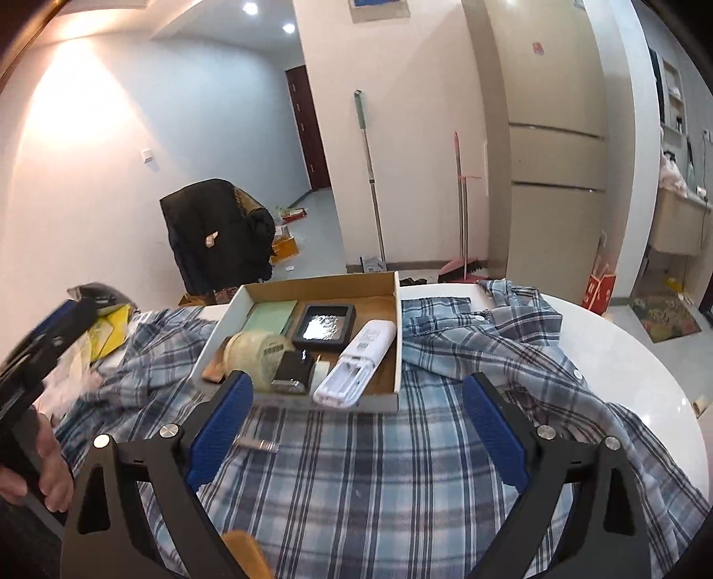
- What depth would a depth sensor at the camera report for the spot at (x=400, y=108)?
(A) 47.7 inches
(B) 98.4 inches
- A
- Depth of the spot at (x=535, y=352) from the viewer?
(A) 19.7 inches
(B) 8.9 inches
- B
- Of the two, the spot at (x=330, y=75) and the spot at (x=406, y=415), which is closest to the camera?
(A) the spot at (x=330, y=75)
(B) the spot at (x=406, y=415)
- B
- closer one? the spot at (x=462, y=295) / the spot at (x=316, y=158)
(A) the spot at (x=462, y=295)
(B) the spot at (x=316, y=158)
- A
- In this image, is the spot at (x=440, y=166) over 100 inches away from the camera?
(A) No
(B) Yes
- A
